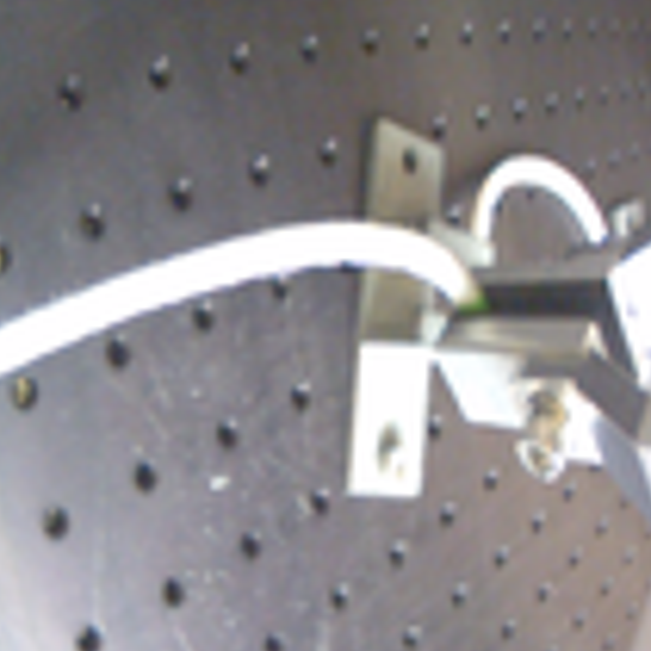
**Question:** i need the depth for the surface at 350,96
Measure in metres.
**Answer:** 0.198 metres

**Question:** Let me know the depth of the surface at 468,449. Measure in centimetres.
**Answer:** 22.6 centimetres

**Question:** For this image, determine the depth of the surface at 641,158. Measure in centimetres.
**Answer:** 31.3 centimetres

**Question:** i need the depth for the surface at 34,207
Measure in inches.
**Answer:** 5.6 inches

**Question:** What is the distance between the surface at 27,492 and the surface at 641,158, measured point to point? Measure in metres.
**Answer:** 0.308 metres

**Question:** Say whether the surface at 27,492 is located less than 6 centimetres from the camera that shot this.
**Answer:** no

